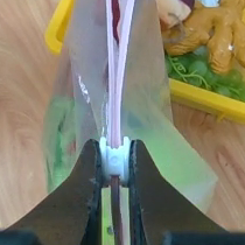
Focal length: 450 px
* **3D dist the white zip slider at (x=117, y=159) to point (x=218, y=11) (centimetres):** 36.8
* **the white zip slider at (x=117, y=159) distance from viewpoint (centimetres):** 13.3
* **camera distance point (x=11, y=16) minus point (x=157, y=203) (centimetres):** 42.4
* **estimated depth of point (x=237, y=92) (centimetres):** 47.8
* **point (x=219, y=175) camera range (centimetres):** 47.7
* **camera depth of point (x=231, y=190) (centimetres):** 47.4
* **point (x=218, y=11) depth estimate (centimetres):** 46.3
